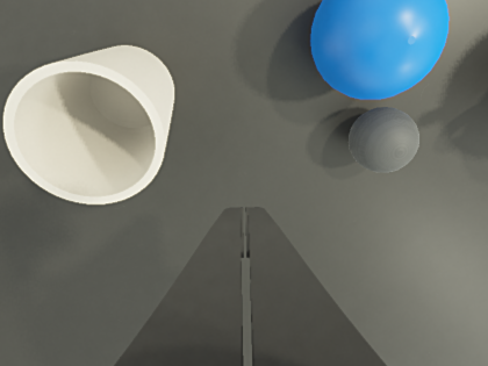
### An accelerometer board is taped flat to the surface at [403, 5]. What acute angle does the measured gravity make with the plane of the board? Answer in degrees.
65

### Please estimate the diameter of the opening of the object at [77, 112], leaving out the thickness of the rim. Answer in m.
0.050

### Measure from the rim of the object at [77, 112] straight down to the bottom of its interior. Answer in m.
0.084

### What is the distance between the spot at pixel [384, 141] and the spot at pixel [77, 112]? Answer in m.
0.174

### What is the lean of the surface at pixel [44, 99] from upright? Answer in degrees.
1

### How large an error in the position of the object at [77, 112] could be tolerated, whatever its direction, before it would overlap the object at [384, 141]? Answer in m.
0.114

